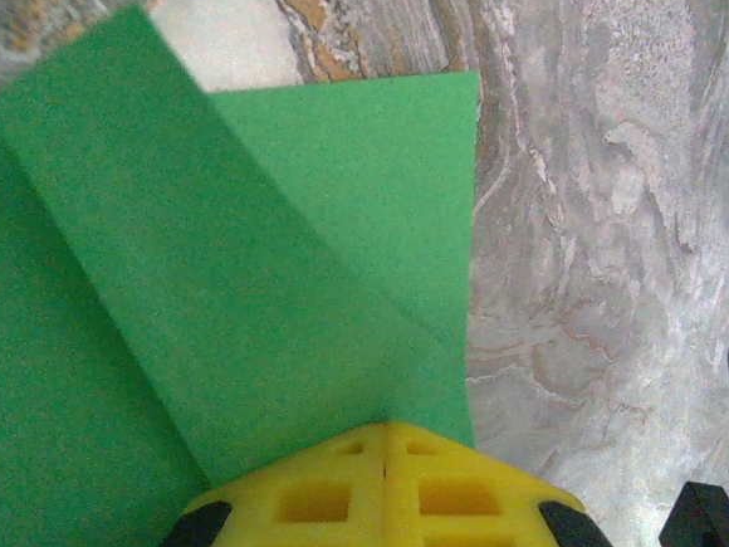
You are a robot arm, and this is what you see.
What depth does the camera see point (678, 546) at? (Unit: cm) Roughly 12.5 cm.
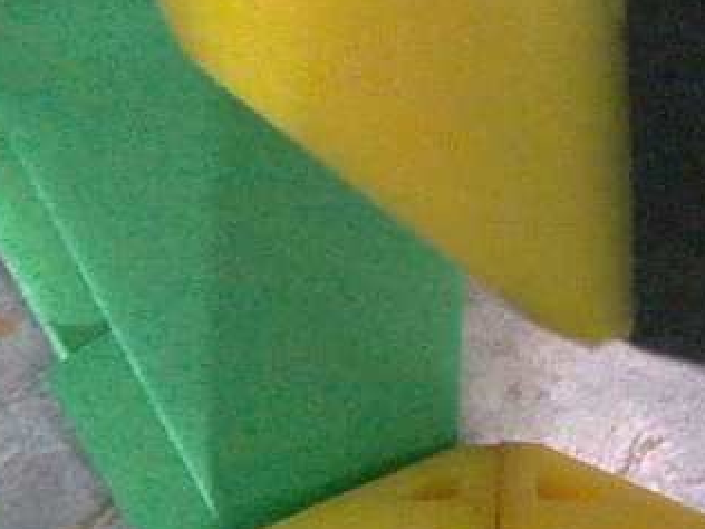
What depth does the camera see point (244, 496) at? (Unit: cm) Roughly 8.0 cm.
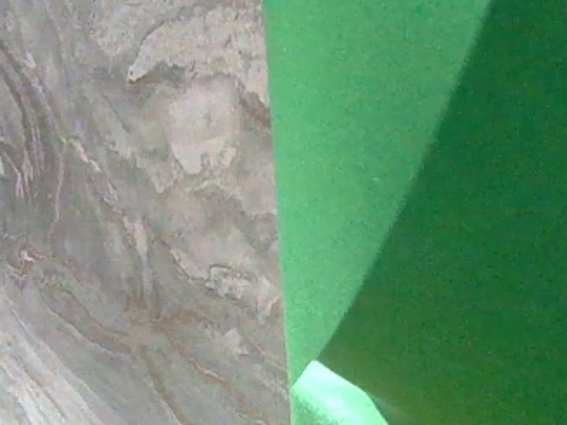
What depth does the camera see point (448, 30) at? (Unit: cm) Roughly 7.1 cm.
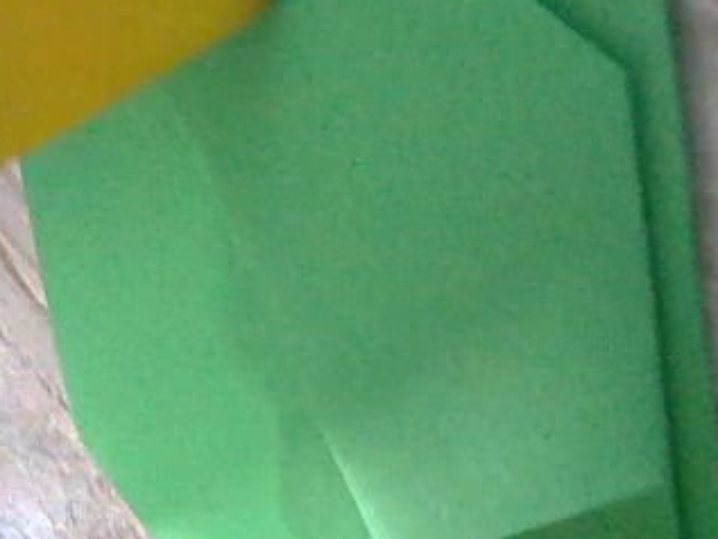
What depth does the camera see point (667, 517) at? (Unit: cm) Roughly 6.9 cm.
